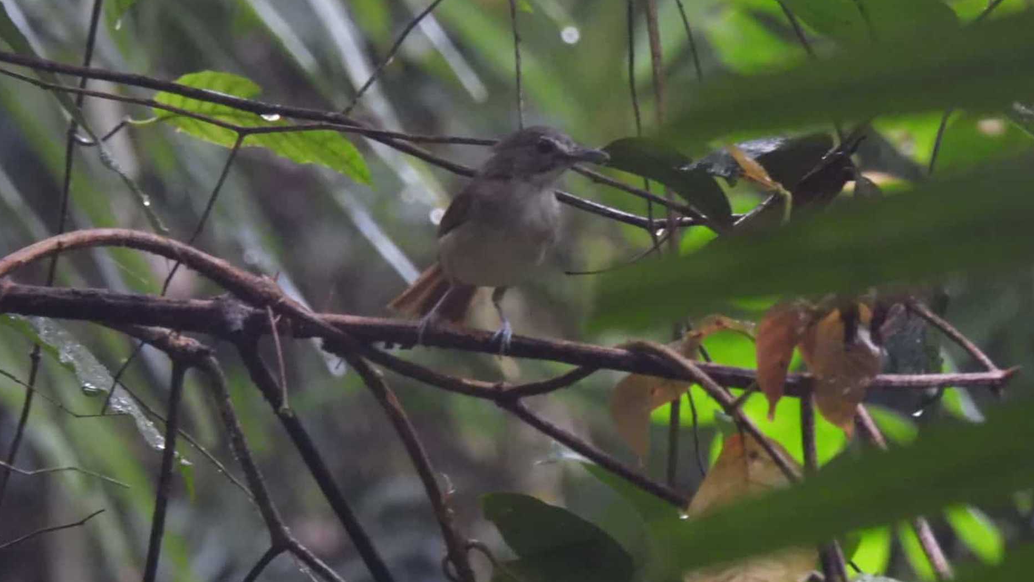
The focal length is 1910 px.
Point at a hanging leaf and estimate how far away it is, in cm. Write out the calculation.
Pixel: (272, 141)
Opposite edges: (160, 93), (368, 169)
Apparent span = √((368 - 160)² + (169 - 93)²) = 221 px
True span ≈ 11.8 cm
Distance = focal length × true span / apparent span = 1910 × 11.8 / 221 = 102.0 cm
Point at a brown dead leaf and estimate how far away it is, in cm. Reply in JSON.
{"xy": [756, 571], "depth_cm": 82.5}
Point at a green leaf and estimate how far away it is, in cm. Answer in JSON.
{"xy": [588, 575], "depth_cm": 88.7}
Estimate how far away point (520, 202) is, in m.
1.49
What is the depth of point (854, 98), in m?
0.48
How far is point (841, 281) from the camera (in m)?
0.48
